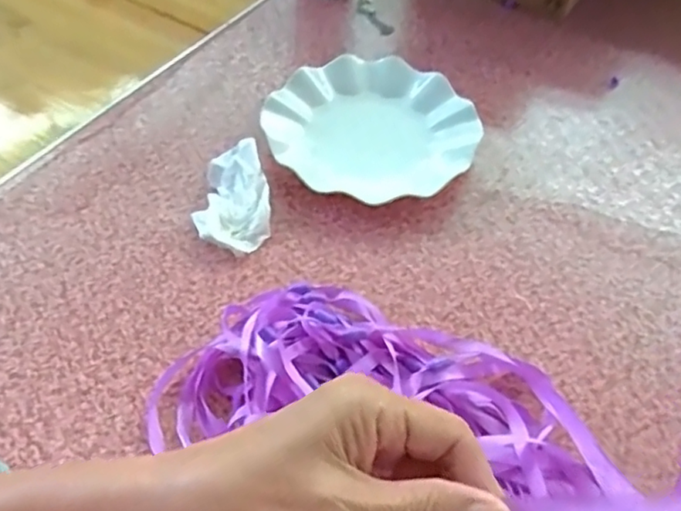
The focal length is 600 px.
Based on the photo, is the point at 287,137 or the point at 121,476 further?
the point at 287,137

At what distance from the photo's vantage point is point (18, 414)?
1.244 feet

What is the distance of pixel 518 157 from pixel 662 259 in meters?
0.147

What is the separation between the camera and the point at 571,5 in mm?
667

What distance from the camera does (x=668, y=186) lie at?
0.527 m

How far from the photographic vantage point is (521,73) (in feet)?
2.016

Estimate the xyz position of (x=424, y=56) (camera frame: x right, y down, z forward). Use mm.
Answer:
(88, -210, 632)

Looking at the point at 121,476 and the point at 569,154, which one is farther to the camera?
the point at 569,154

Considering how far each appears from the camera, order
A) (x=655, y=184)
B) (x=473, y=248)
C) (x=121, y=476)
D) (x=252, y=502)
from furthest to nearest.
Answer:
(x=655, y=184), (x=473, y=248), (x=121, y=476), (x=252, y=502)

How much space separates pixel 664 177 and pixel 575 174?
0.079 meters

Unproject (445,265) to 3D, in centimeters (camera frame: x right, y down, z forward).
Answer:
(8.2, 0.8, 46.7)

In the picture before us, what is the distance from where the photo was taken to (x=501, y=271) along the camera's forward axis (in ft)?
1.529

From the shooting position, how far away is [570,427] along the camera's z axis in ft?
1.253

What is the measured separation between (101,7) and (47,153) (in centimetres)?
27.3

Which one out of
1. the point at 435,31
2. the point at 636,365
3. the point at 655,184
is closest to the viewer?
the point at 636,365

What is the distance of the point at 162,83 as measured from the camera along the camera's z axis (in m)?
0.575

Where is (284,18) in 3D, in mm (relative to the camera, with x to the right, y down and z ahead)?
(-61, -261, 658)

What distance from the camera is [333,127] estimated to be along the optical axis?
54.1 centimetres

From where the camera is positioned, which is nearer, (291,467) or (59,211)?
(291,467)

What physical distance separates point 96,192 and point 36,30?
310mm

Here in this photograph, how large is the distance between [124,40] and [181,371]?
44.6 cm

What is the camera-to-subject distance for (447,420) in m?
0.232

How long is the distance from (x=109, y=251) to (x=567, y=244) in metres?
0.363
